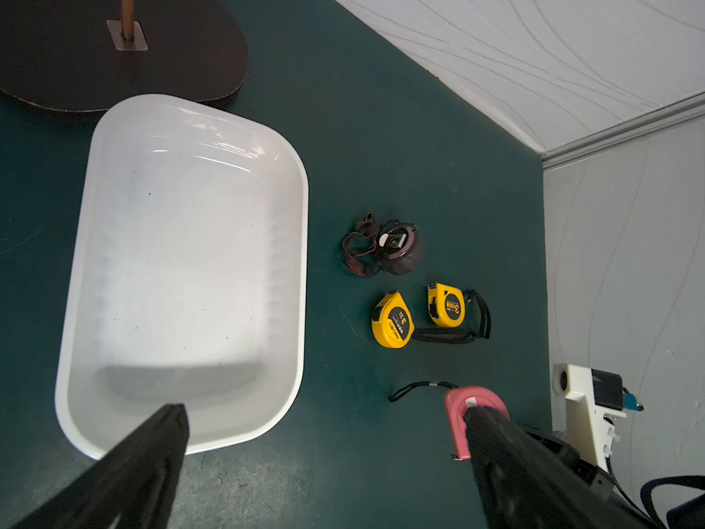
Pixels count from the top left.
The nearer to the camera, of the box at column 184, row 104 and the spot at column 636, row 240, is the box at column 184, row 104.
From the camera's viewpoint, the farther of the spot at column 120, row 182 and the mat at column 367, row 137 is the mat at column 367, row 137.
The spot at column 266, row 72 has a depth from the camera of 328 millimetres.
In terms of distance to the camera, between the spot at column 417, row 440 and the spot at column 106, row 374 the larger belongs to the spot at column 417, row 440.
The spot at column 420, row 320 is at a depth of 422 millimetres.
